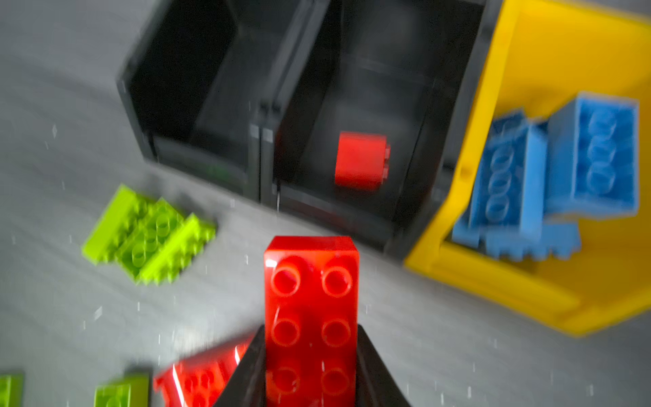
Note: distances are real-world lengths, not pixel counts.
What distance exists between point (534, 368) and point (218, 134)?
0.333m

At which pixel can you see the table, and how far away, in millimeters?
(53, 88), 285 millimeters

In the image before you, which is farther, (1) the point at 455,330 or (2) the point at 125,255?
(2) the point at 125,255

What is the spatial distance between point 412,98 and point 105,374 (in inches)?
15.01

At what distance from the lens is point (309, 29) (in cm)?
15.5

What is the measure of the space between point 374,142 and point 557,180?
4.48 inches

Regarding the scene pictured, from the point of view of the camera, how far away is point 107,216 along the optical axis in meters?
0.202

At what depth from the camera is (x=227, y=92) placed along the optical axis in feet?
0.801

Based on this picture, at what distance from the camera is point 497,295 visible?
0.501 feet

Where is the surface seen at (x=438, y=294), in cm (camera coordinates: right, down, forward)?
(10.4, 7.1, 19.2)

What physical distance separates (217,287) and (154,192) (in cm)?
11.8

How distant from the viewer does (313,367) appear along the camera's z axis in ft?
0.240

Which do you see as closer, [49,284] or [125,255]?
[125,255]

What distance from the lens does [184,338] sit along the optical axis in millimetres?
210

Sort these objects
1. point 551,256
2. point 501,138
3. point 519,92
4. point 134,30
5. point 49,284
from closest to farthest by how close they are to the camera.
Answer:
1. point 501,138
2. point 551,256
3. point 519,92
4. point 49,284
5. point 134,30

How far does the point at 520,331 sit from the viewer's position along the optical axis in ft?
0.592

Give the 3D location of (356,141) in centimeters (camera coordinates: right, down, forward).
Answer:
(3.4, -4.8, 18.7)

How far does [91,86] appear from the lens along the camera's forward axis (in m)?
0.279
